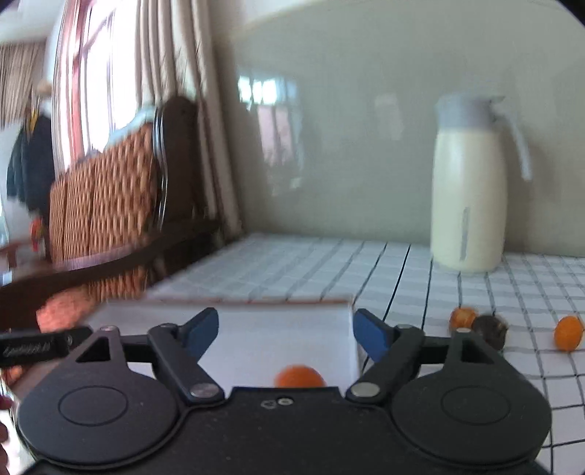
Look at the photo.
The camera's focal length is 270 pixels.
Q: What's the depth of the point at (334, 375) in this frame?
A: Somewhere near 22.2 centimetres.
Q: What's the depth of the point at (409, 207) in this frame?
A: Somewhere near 49.8 centimetres.
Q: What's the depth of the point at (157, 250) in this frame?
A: Somewhere near 51.2 centimetres.
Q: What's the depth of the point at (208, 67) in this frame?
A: Somewhere near 57.4 centimetres.
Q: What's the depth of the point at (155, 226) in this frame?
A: Somewhere near 59.2 centimetres.
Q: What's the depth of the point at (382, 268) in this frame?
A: Somewhere near 42.2 centimetres.
